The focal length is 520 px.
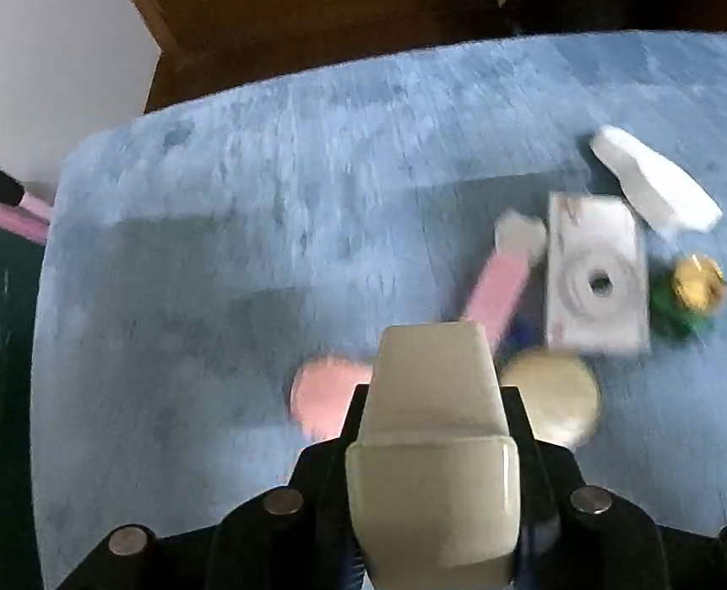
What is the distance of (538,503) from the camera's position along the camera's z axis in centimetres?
7.6

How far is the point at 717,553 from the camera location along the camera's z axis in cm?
5.9

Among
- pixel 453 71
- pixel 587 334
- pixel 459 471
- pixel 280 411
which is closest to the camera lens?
pixel 459 471

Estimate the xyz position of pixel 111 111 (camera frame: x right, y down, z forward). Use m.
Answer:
(-0.594, -0.408, 1.049)

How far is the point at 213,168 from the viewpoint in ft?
1.12

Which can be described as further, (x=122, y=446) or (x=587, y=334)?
(x=122, y=446)

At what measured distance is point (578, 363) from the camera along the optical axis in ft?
0.79

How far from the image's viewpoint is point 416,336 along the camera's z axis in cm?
11.5

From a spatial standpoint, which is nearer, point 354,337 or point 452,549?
point 452,549

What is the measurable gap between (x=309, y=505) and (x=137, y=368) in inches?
10.14

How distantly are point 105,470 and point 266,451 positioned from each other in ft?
0.37

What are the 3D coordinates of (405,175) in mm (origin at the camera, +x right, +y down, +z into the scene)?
(25, -73, 309)

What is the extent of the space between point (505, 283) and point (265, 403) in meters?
0.14

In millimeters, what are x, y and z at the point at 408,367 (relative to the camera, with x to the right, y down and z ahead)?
(9, 14, 102)

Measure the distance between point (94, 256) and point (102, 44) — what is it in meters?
0.94

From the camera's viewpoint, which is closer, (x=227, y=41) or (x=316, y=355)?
(x=316, y=355)

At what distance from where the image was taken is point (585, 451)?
23.7 centimetres

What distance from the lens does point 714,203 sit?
262 millimetres

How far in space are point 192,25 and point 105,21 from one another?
0.937 ft

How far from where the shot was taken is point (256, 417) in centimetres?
27.7

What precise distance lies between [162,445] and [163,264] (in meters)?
0.11

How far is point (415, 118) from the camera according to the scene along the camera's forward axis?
32.2cm

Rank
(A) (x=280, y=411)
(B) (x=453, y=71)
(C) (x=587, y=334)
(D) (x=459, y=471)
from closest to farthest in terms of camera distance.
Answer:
1. (D) (x=459, y=471)
2. (C) (x=587, y=334)
3. (A) (x=280, y=411)
4. (B) (x=453, y=71)
